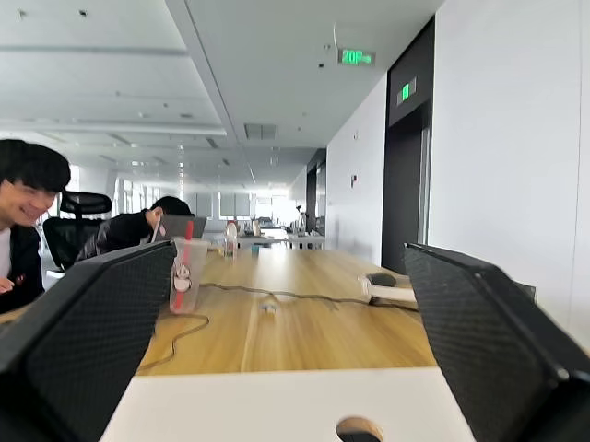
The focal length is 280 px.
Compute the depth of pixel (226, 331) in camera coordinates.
Pixel (226, 331) appears at a camera distance of 22 inches.
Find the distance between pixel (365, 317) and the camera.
From the lens, pixel (365, 317) is about 26 inches away.
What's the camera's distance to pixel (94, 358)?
Relative to the camera, pixel (94, 358) sits at a depth of 2 inches.
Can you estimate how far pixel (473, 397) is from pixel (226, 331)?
The estimated distance from pixel (473, 397) to pixel (226, 331) is 22 inches.
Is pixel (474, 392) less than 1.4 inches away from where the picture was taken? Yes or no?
no
